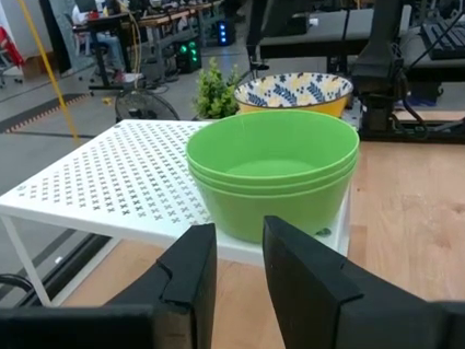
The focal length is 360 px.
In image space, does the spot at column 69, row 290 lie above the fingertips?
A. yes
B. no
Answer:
B. no
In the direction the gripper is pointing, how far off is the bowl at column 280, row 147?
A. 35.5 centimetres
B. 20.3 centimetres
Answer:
B. 20.3 centimetres
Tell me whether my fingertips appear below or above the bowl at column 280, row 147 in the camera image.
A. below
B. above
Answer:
A. below
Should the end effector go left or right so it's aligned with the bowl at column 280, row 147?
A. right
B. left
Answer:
A. right
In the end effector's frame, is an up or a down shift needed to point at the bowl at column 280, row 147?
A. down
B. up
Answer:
A. down
